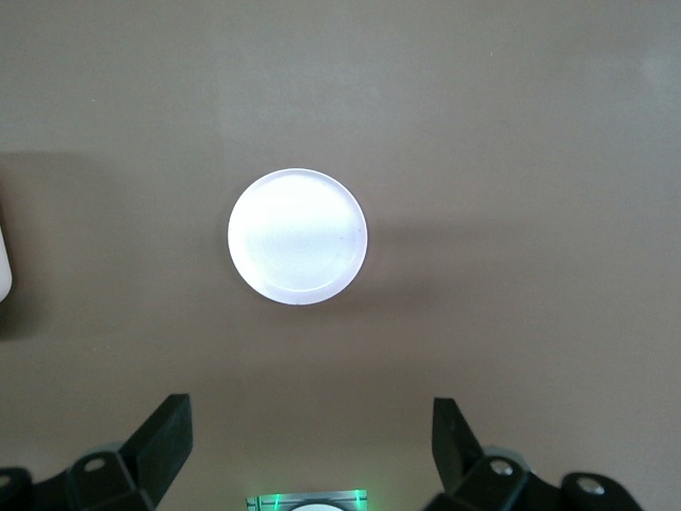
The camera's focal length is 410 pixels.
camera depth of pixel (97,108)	0.520 m.
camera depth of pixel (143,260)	0.569 m.
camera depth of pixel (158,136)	0.530 m.
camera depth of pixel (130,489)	0.097 m.
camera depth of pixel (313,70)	0.517 m.
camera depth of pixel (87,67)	0.508 m.
